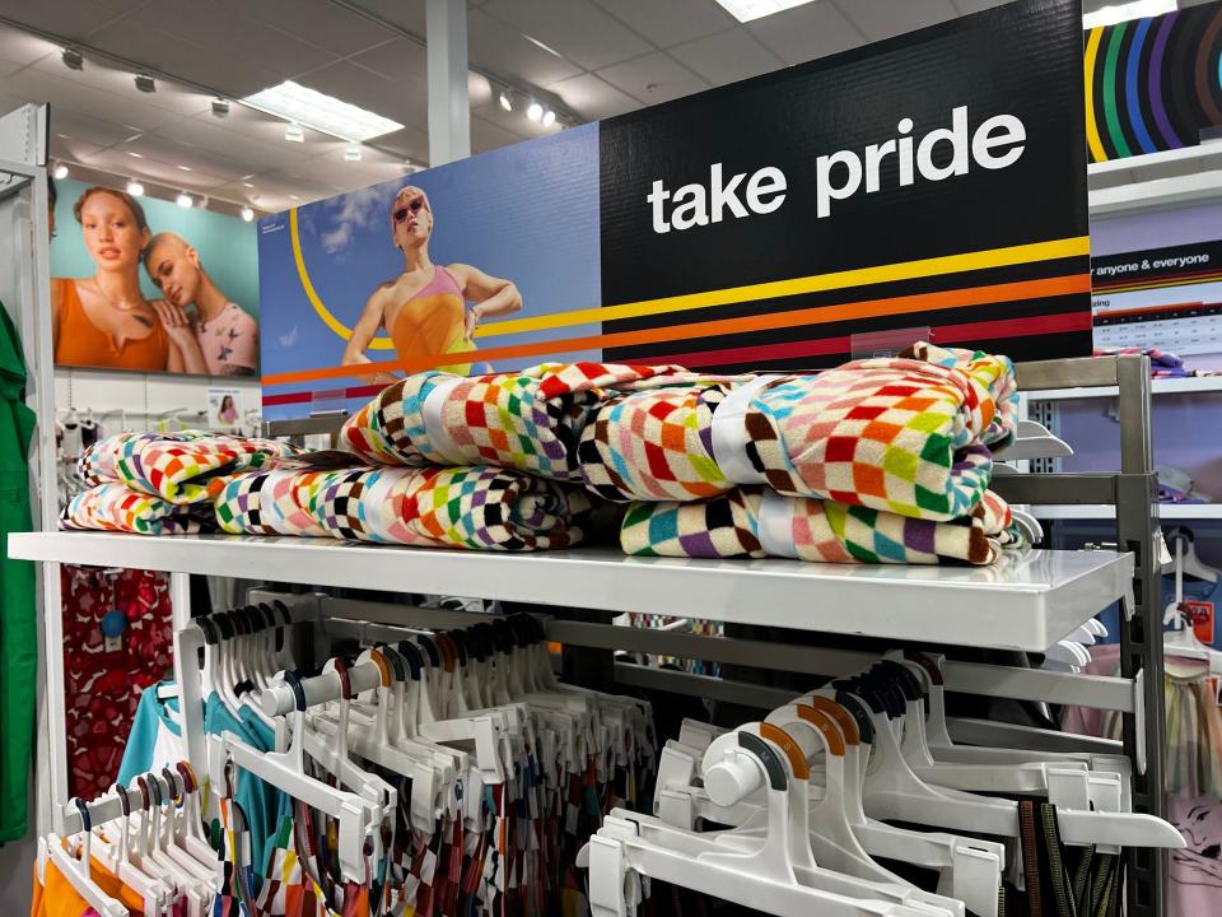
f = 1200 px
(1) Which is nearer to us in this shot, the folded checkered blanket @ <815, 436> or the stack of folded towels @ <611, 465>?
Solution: The nearer one is the folded checkered blanket.
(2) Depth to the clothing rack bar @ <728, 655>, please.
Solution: Looks like 5.0 feet.
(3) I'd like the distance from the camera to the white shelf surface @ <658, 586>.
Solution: The depth is 3.5 feet.
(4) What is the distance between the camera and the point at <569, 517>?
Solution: Around 4.2 feet.
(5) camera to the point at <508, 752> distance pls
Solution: 4.6 feet.
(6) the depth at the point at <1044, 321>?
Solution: 4.9 feet.
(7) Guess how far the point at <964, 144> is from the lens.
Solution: Its depth is about 5.2 feet.
